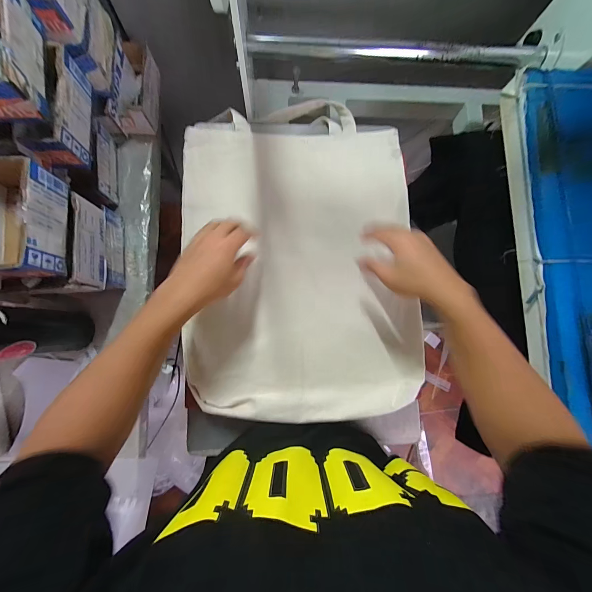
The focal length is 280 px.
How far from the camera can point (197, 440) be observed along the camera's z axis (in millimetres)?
457

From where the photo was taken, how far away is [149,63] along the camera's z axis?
23.43 inches

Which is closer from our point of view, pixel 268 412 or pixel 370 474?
pixel 370 474

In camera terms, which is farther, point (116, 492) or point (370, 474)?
point (116, 492)

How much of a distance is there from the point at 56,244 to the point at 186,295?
251 mm

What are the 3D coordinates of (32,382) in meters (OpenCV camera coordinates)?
(-0.522, 0.171, 0.551)

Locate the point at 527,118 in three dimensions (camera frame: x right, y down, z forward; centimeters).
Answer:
(35.6, -27.2, 42.7)

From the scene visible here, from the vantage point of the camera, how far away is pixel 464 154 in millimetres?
555

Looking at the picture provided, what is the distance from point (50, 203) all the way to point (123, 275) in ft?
0.665

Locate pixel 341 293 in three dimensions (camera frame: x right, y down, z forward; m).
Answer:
(0.078, -0.005, 0.474)

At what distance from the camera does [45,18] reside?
420 mm

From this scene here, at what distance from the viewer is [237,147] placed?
19.57 inches

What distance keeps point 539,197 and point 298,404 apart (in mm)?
474

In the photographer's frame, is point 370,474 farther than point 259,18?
No

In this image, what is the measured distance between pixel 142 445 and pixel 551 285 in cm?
76.9

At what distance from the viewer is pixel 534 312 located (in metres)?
0.416

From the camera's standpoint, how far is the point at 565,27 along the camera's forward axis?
1.585 ft

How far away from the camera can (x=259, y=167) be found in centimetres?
49.8

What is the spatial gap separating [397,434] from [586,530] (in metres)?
0.282

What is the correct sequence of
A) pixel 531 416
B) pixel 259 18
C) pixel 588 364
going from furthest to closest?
pixel 259 18
pixel 588 364
pixel 531 416

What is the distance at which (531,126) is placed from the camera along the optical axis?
1.397 ft

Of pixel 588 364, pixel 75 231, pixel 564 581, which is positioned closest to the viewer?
pixel 564 581

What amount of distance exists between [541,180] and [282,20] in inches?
23.37
